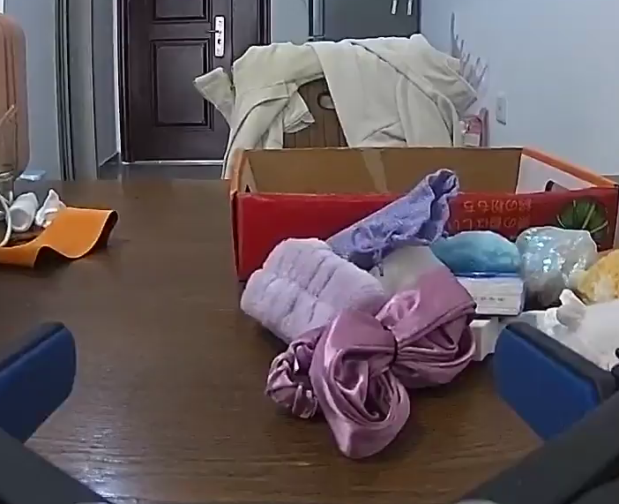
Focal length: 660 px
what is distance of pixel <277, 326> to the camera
0.38 meters
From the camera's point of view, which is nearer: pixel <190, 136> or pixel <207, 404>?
pixel <207, 404>
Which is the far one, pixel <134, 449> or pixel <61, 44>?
pixel <61, 44>
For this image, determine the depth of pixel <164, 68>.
4.74 meters
